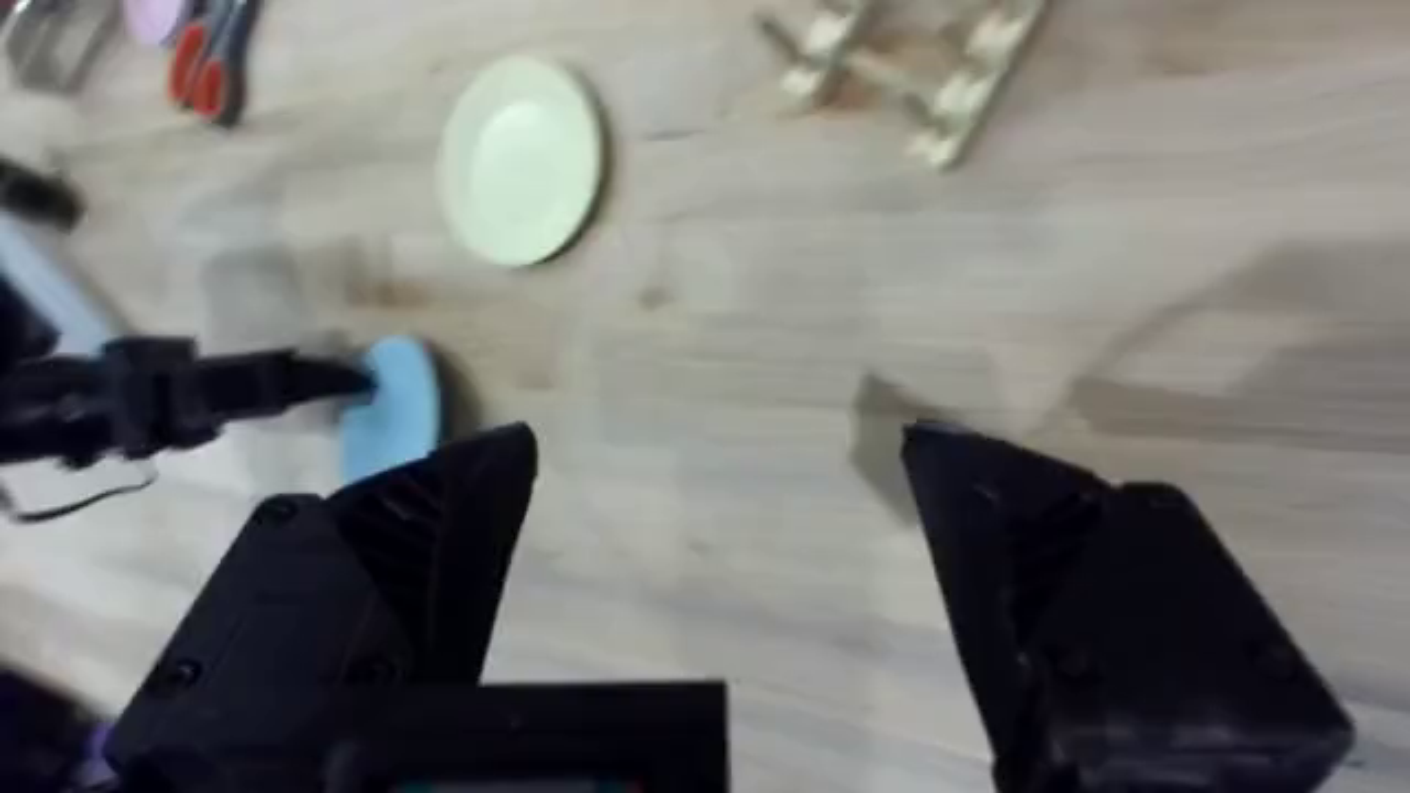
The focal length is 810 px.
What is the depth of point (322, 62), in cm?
53.8
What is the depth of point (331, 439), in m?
0.55
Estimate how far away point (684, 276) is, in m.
0.41
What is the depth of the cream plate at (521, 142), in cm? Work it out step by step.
Physical size ≈ 11.5 cm
Edge pixels: (521, 58), (521, 265)
Size in pixels = 265 - 58 = 207 px
Depth = focal length * physical size / size in pixels = 810 * 11.5 / 207 = 45.0 cm
